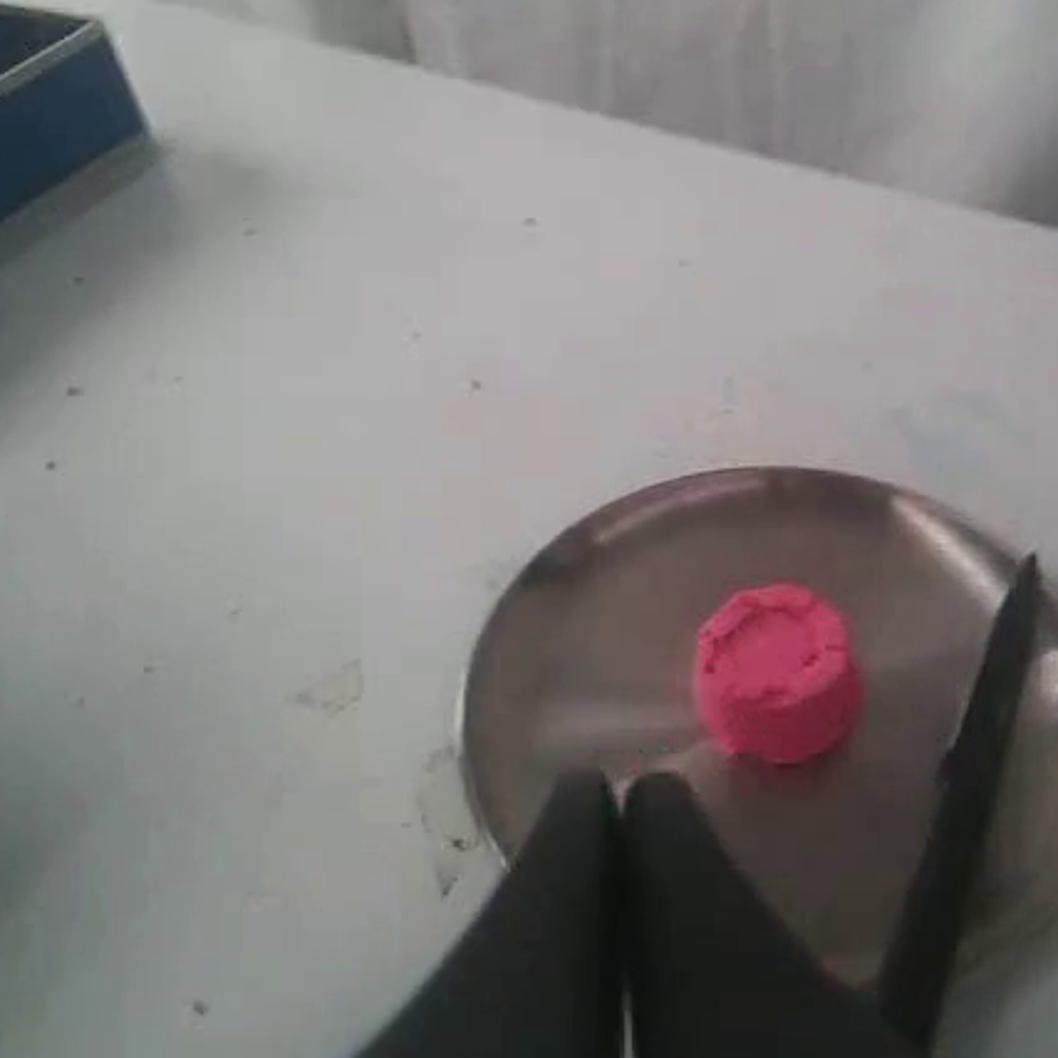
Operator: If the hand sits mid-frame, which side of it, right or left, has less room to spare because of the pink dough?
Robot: right
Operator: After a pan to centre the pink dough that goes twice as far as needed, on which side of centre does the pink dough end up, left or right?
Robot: left
